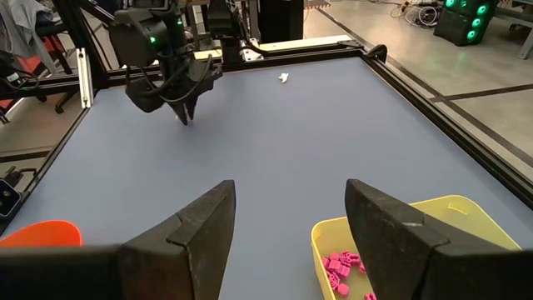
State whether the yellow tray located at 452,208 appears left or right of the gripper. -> right
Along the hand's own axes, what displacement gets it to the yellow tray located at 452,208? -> 20.3 cm to the right, 11.7 cm down, 16.9 cm forward
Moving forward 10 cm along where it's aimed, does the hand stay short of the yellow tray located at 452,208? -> yes
